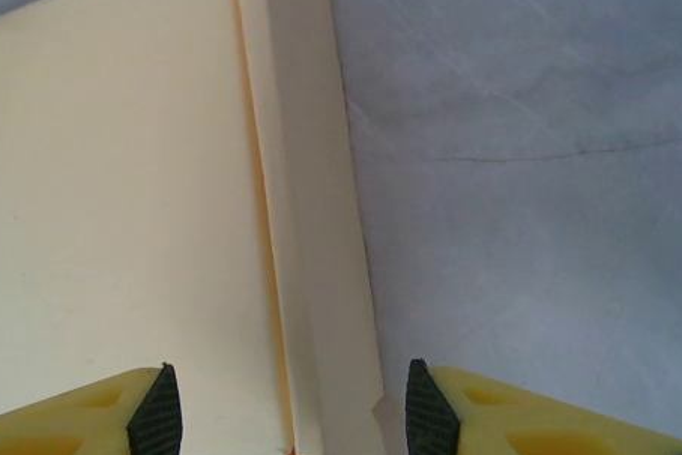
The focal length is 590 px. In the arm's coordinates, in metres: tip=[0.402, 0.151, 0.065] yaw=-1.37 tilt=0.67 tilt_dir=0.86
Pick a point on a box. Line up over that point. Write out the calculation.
Box: at (98, 185)
Where the gripper would land: (339, 367)
Error right in the image ≈ -0.050 m
Error up in the image ≈ 0.035 m
Image right, in the arm's axes = (cos(yaw), sin(yaw)) = (cos(-1.37), sin(-1.37)) = (0.199, -0.980)
Image up, in the arm's axes = (-sin(yaw), cos(yaw)) = (0.980, 0.199)
Move = error right × image right + error up × image up = -0.050 × (0.199, -0.980) + 0.035 × (0.980, 0.199) = (0.024, 0.056) m
Goal = tip + move = (0.402, 0.151) + (0.024, 0.056) = (0.426, 0.207) m
Distance to move = √(0.024² + 0.056²) = 0.061 m
Lined up to begin with (within 0.02 m)? 0.061 ≥ 0.02, so no
